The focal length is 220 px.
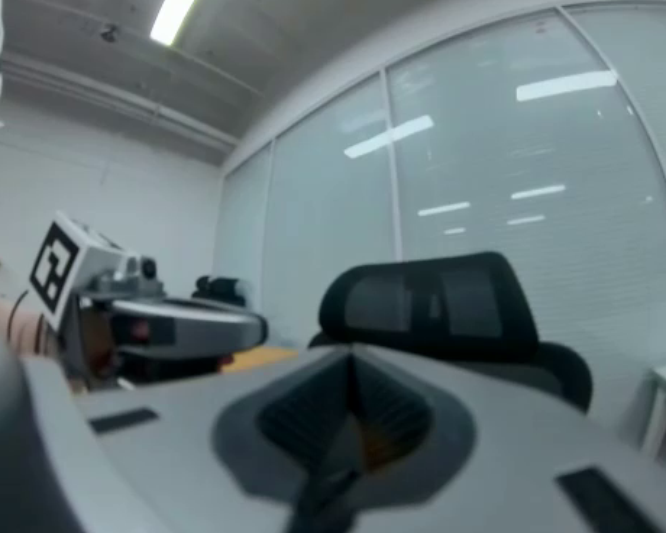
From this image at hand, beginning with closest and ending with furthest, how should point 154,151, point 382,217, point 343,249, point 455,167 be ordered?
point 455,167 < point 382,217 < point 343,249 < point 154,151

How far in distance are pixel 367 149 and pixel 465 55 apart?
719 mm

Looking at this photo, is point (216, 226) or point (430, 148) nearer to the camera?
point (430, 148)

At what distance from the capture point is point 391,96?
0.950 m

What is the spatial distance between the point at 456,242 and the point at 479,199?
18.6 cm

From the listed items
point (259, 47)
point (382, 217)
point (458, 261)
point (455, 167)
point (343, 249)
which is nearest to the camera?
point (458, 261)

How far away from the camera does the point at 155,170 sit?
1.959 metres

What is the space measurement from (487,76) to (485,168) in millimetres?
483

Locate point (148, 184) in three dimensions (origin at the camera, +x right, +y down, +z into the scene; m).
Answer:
(-2.038, -0.834, 1.911)

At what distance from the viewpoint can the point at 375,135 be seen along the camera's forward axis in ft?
3.276

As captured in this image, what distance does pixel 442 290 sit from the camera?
0.328 m

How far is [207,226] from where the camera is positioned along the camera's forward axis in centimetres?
237.0

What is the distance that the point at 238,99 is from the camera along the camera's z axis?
2.205 metres

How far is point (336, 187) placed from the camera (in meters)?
1.146

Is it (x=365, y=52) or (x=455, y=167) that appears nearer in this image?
(x=455, y=167)

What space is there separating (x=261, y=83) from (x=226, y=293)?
2.595 m

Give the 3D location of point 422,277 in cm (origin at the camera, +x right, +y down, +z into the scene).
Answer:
(15.6, 2.1, 36.5)

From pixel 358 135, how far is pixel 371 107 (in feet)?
0.614

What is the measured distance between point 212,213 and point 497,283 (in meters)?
2.810

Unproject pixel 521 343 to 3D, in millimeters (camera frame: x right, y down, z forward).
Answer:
(219, 98, 201)

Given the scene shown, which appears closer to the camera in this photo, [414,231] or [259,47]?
[414,231]

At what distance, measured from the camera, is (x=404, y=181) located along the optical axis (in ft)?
2.900

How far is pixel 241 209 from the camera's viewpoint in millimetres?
1941
